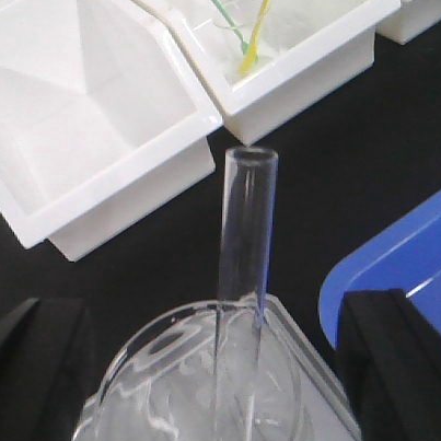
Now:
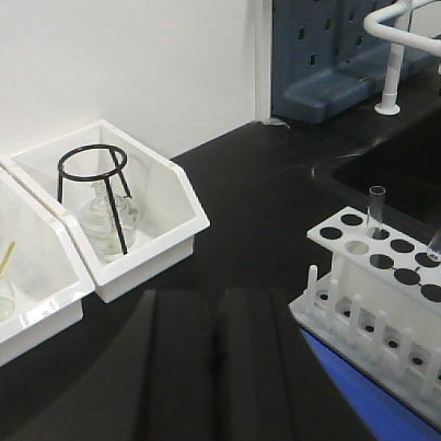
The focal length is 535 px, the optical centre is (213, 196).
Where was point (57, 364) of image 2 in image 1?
[351, 119]
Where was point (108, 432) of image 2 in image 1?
on the gripper
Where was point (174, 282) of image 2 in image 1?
out of view
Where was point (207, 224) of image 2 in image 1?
out of view
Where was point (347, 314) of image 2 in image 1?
out of view
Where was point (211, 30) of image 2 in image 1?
out of view
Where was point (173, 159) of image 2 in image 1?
out of view
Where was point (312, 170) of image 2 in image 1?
out of view
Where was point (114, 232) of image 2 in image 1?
out of view
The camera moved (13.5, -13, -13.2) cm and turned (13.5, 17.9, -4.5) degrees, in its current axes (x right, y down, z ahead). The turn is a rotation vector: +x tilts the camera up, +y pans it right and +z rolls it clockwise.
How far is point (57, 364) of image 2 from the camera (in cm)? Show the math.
In image 1: (351, 119)
Lens distortion: small
With the camera's turn undone = (351, 119) rotated by (-13.5, -17.9, 4.5) degrees = (181, 251)
Shift in x = 181 - 57 = 124 px
Pixels from centre = 181 - 213 = -32 px
Depth = (focal length × move right - pixels from centre × move ahead) / shift = (535 × 13.5 - (-32) × (-13.2)) / 124 = (7222.5 - 422.4) / 124 = 6800.1 / 124 = 54.8 cm
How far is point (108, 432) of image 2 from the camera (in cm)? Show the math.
In image 1: it moves with the camera, so can't triangulate
Depth ≈ 7.7 cm
